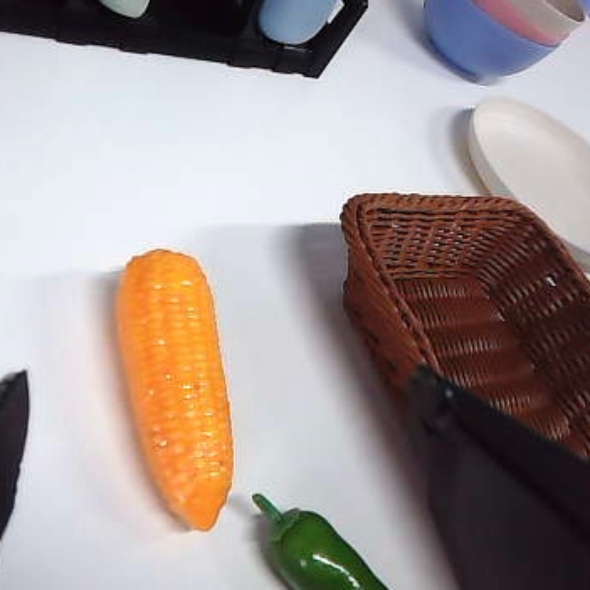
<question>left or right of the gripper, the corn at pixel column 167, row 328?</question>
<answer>It's left for the corn at pixel column 167, row 328.</answer>
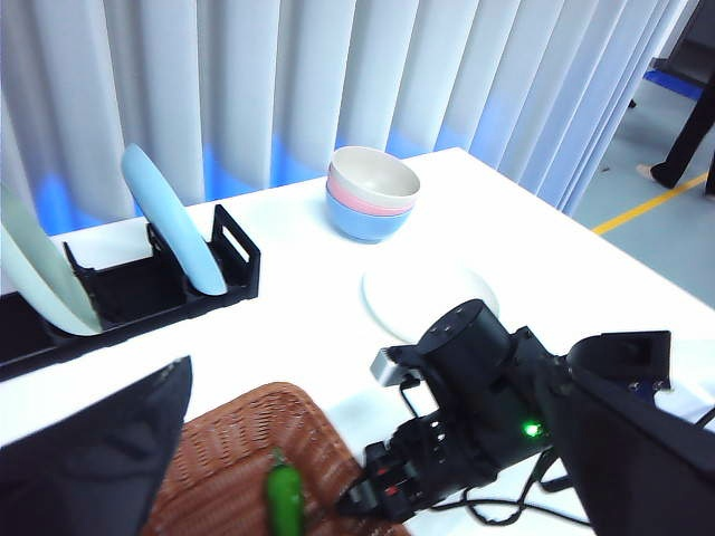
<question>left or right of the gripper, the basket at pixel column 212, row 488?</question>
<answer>It's left for the basket at pixel column 212, row 488.</answer>
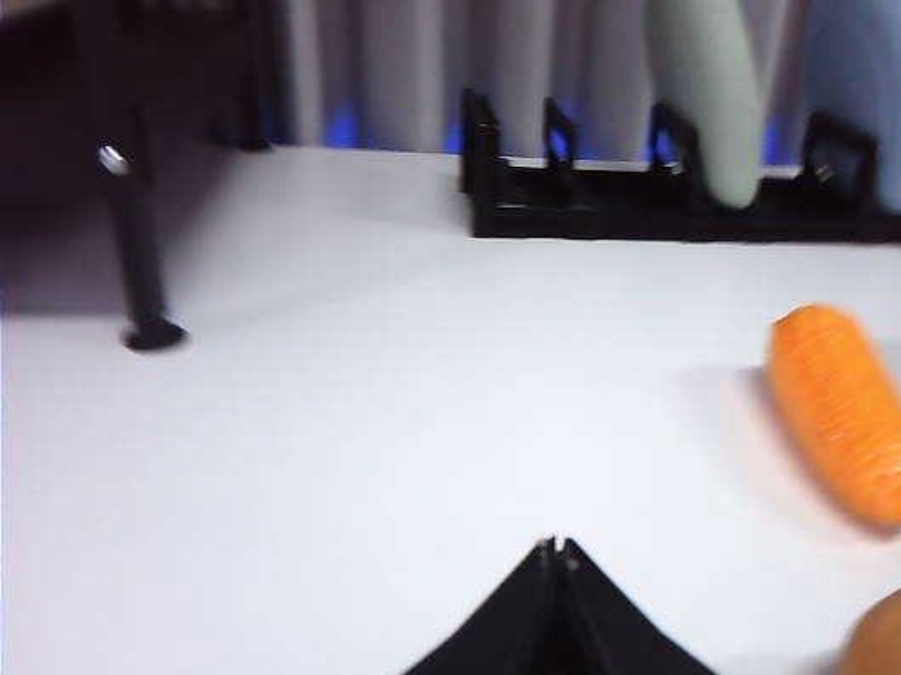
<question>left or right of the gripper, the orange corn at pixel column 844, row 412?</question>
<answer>It's right for the orange corn at pixel column 844, row 412.</answer>
